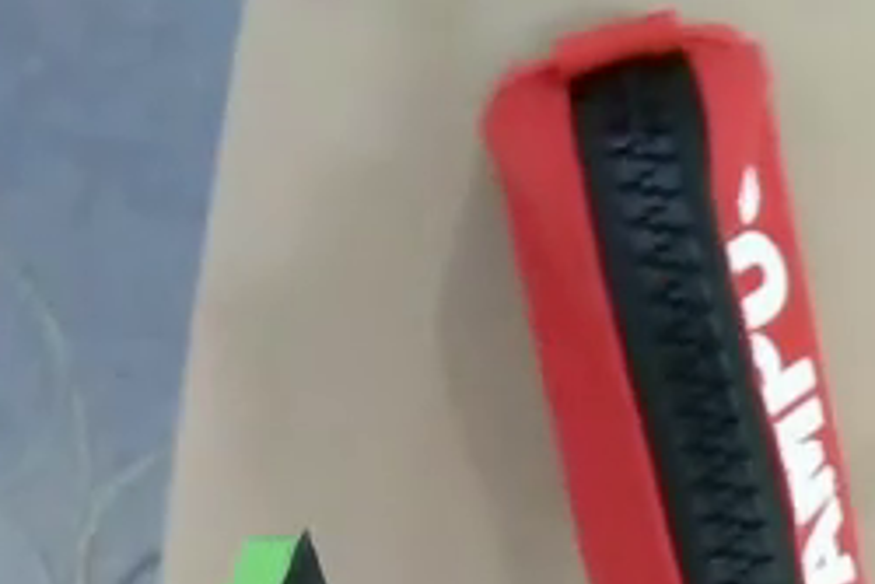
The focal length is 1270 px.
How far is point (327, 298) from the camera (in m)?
0.358
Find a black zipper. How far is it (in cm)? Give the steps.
Location: (635, 110)
Edge pixels: (658, 473), (774, 448)
Size in the image = sqrt((774 - 658)^2 + (473 - 448)^2) = 119 px
Real size: about 2.5 cm
Distance = focal length * real size / size in the image = 1270 * 2.5 / 119 = 26.7 cm
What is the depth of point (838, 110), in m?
0.361
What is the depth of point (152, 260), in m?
1.213
